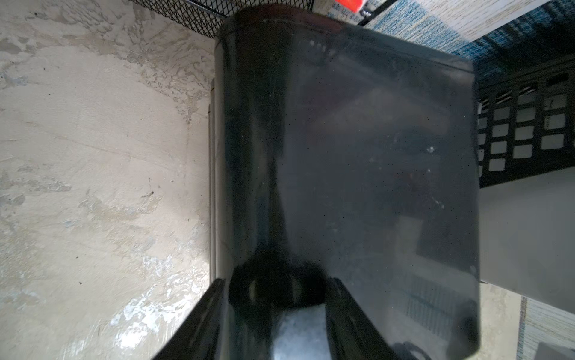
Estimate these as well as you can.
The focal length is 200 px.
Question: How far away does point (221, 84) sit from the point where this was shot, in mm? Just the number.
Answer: 103

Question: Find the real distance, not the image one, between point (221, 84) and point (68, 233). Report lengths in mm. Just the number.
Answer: 231

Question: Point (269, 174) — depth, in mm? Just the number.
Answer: 90

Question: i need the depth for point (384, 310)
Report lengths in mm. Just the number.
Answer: 108

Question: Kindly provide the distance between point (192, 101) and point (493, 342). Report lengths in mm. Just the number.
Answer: 796

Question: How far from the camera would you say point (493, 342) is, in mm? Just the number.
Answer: 476

